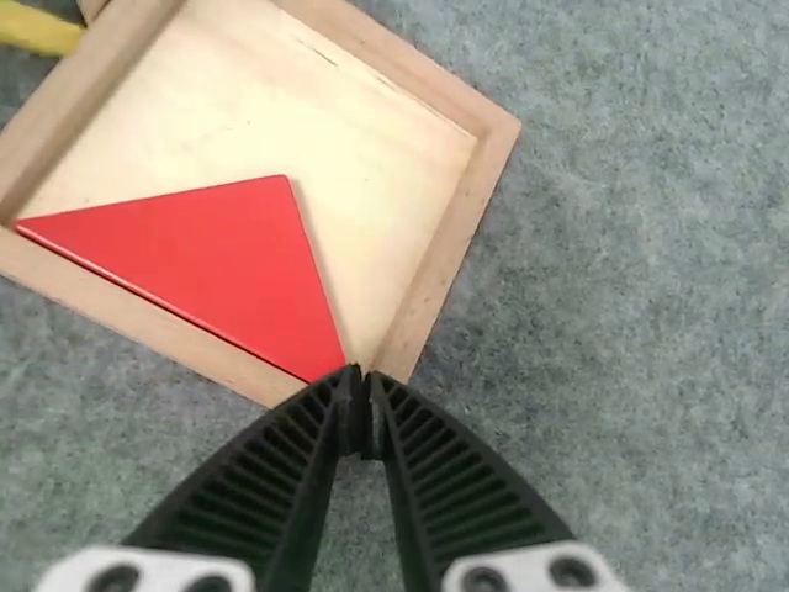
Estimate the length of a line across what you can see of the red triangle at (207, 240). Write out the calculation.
Physical size ≈ 4.1 cm
Opposite edges: (171, 311), (239, 181)
Size in the image = √((239 - 171)² + (311 - 181)²) = 147 px
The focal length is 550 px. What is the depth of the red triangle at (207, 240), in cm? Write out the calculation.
Distance = focal length · physical size / size in the image = 550 · 4.1 / 147 = 15.3 cm
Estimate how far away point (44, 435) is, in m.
0.14
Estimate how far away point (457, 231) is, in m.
0.18
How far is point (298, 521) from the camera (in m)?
0.09
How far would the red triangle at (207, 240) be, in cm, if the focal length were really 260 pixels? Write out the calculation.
Distance = focal length · physical size / size in the image = 260 · 4.1 / 147 = 7.3 cm
